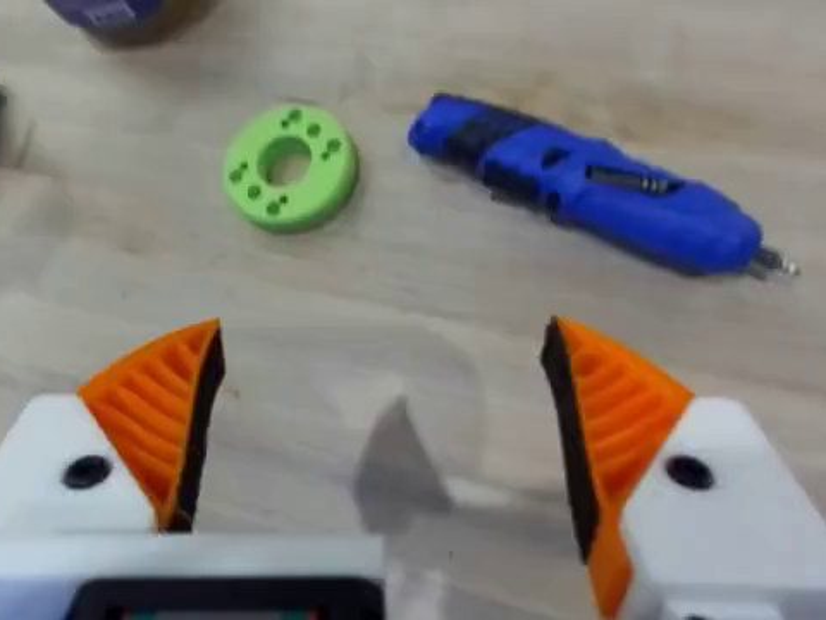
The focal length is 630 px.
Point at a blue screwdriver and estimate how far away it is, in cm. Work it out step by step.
Position in the image: (561, 171)
Endpoints: (420, 116), (797, 267)
Size in the image = sqrt((797 - 420)^2 + (267 - 116)^2) = 406 px
Actual size: about 23.1 cm
Depth = focal length * actual size / size in the image = 630 * 23.1 / 406 = 35.8 cm
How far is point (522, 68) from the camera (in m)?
0.422
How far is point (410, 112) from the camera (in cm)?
43.0
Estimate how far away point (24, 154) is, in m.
0.491
